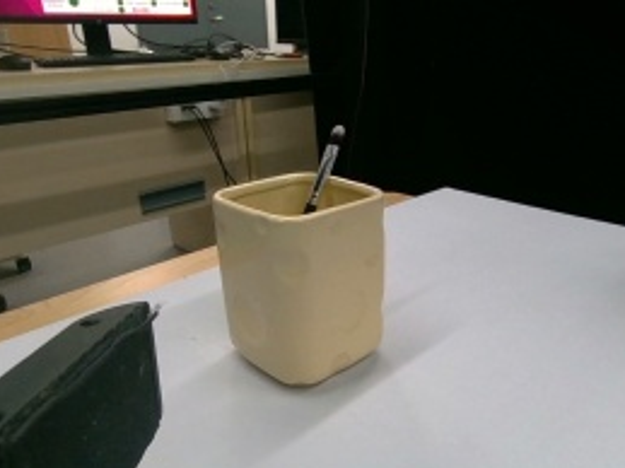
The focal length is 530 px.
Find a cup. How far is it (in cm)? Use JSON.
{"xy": [302, 276], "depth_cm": 27.7}
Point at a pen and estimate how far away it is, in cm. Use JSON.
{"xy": [326, 170], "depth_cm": 33.9}
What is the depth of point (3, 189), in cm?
125.7
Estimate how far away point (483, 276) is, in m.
0.46
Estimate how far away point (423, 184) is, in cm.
157.1
